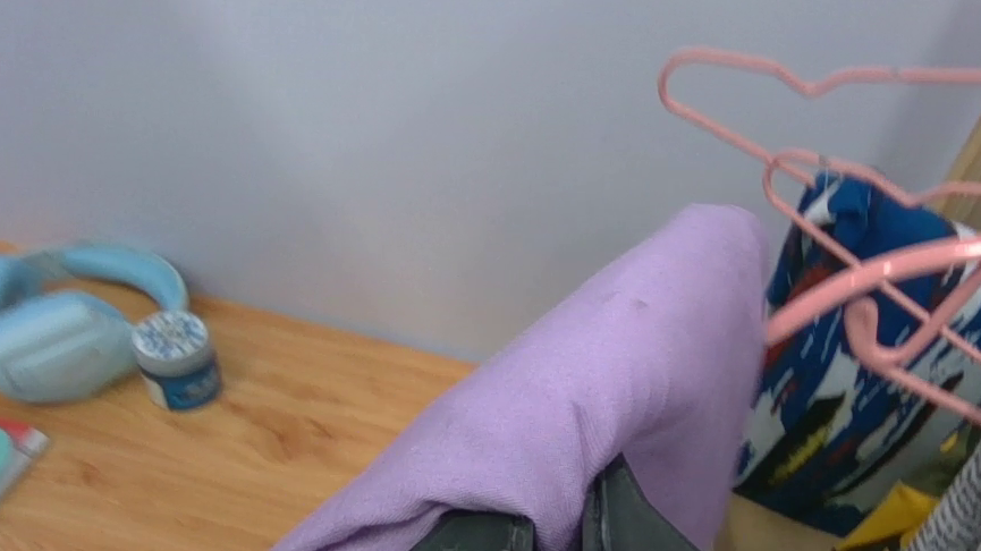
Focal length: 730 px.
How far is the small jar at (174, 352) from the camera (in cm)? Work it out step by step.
Physical size ≈ 9.2 cm
Edge pixels: (161, 312), (192, 409)
Size in pixels = sqrt((192 - 161)^2 + (409 - 312)^2) = 102 px
Distance = focal length * physical size / size in pixels = 730 * 9.2 / 102 = 65.8 cm
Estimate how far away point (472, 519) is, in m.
0.098
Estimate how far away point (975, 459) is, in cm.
25.8
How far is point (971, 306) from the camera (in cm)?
39.8
